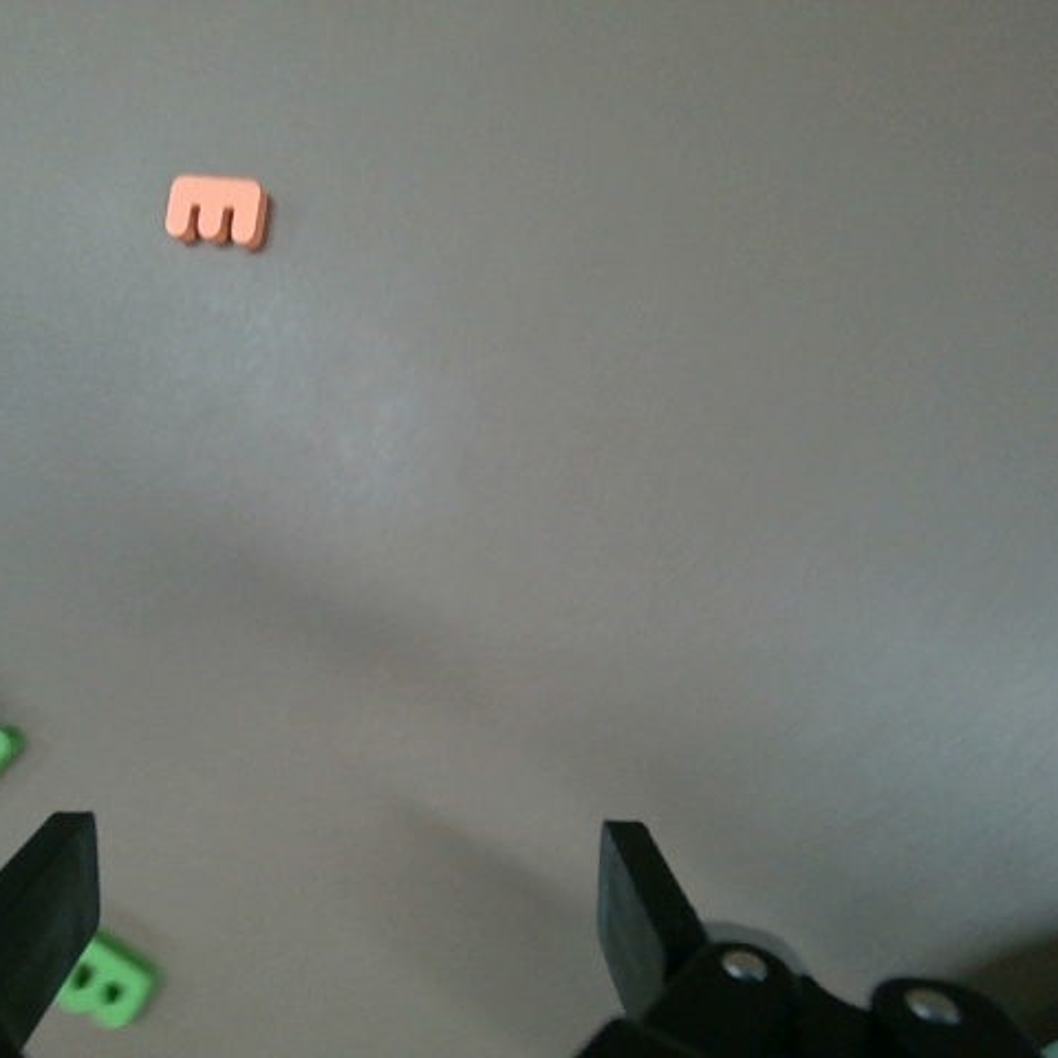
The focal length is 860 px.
The orange letter is approximately 2 centimetres in width.
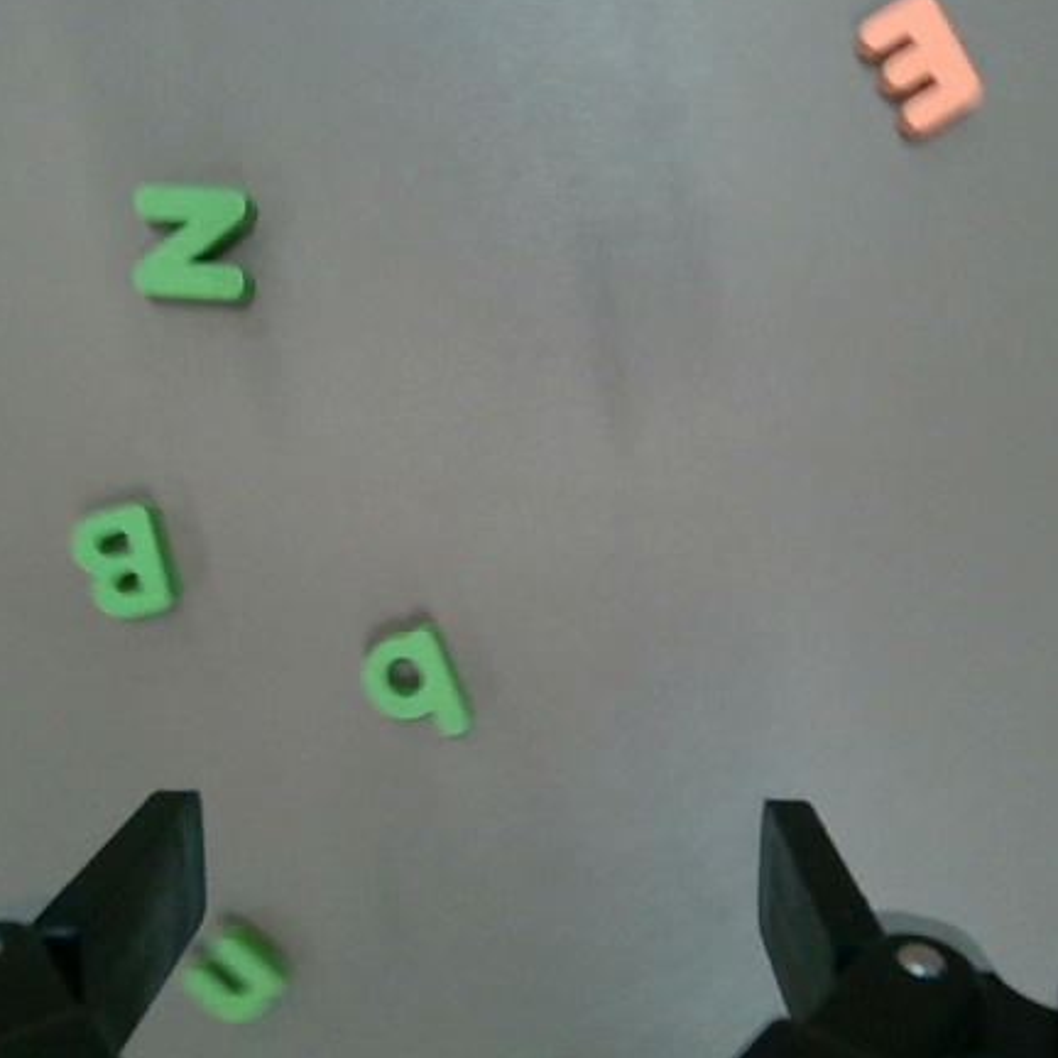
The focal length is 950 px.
The orange foam-like letter is approximately 2 centimetres in width.
